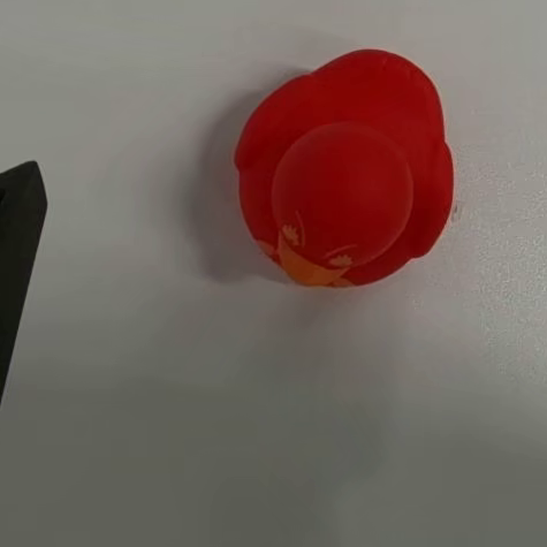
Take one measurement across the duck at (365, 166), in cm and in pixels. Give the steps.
Actual size ≈ 4.5 cm
Endpoints: (239, 191), (449, 150)
Size in pixels = sqrt((449 - 239)^2 + (191 - 150)^2) = 214 px
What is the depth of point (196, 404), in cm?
16.6
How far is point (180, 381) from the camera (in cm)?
16.7
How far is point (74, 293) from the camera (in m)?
0.169
